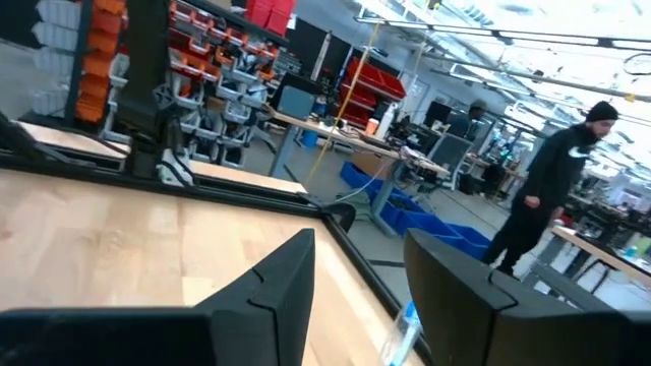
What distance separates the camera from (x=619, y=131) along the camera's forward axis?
4.346m

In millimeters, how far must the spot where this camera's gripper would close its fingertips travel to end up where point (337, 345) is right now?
353

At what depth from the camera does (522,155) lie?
4.999 metres

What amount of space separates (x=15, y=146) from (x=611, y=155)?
5776mm

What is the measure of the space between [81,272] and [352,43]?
16.549 feet

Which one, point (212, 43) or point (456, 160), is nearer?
point (212, 43)

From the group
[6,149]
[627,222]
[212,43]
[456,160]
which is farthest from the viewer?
[456,160]

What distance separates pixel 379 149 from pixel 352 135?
0.264 meters

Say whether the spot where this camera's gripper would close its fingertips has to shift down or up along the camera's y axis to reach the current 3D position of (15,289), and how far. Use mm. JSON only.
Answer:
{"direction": "down", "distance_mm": 81}

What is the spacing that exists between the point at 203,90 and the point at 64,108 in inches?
36.86

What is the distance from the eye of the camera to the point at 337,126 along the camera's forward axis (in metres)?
2.557

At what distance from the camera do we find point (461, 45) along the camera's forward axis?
5073 mm

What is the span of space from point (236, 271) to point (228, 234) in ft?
0.302

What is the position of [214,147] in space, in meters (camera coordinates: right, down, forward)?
(-0.756, -0.246, 2.201)

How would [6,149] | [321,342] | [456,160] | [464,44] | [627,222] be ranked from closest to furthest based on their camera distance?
[321,342] → [6,149] → [627,222] → [456,160] → [464,44]

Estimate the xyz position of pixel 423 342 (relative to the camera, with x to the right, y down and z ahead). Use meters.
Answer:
(0.136, 0.221, 0.458)

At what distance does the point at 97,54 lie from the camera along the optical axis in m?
2.065

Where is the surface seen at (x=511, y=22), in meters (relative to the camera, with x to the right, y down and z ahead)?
(2.366, -2.079, 4.184)

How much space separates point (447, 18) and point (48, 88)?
4.718m

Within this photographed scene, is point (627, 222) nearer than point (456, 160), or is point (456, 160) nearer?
point (627, 222)

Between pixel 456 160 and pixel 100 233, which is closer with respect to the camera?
pixel 100 233

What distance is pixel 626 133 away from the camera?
14.093ft

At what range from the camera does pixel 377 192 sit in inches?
132.65

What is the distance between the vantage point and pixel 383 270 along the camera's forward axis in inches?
97.12

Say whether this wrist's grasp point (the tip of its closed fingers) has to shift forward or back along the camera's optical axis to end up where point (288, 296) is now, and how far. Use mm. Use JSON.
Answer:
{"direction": "back", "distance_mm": 43}

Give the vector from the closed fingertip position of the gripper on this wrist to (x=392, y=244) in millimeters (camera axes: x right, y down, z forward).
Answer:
(575, 520, 2847)

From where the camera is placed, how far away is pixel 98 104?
2151mm
